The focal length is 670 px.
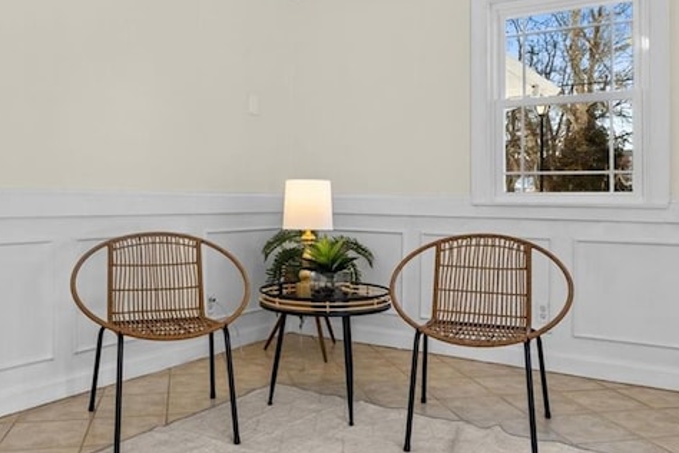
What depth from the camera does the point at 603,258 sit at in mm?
3582

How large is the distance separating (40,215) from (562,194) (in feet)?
8.81

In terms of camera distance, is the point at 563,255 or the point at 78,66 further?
the point at 563,255

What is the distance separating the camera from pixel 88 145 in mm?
3136

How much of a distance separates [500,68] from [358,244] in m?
1.33

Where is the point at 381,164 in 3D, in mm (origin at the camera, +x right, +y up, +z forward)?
(266, 395, 4264)

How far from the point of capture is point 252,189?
4.25 metres

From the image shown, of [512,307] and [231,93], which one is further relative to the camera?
[231,93]

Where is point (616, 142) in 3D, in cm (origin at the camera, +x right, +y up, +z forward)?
(147, 45, 363)

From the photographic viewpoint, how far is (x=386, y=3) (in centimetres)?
420

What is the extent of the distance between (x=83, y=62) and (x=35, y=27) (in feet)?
0.92

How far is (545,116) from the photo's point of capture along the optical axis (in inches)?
151

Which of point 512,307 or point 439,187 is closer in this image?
point 512,307

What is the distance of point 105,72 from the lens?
3.21m

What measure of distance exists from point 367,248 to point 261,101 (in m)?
1.17

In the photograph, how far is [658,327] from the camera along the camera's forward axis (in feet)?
11.3

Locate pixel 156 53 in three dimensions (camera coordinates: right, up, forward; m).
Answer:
(-0.96, 0.91, 3.49)

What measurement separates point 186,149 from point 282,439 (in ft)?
5.88

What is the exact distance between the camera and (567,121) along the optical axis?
12.4ft

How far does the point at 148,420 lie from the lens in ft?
9.13

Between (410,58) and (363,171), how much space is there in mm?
763
